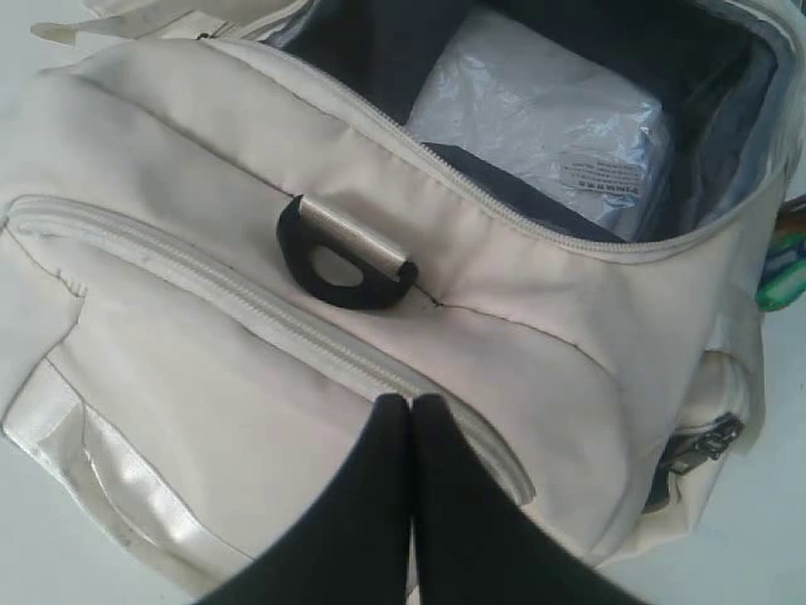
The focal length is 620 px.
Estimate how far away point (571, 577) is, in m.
0.063
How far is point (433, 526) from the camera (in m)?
0.074
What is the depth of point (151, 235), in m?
0.180
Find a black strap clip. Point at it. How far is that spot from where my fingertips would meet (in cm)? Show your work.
Where the fingertips would meet: pixel (410, 440), depth ≈ 12.0 cm
Black strap clip: pixel (341, 252), depth ≈ 19.8 cm
Forward = object depth - fingertip depth = 19.8 - 12.0 = 7.8 cm
Right of the fingertips ≈ -2.1 cm
Down from the fingertips ≈ -3.9 cm
Distance = √(forward² + right² + down²) = √(7.8² + (-2.1)² + (-3.9)²) = 9.0 cm
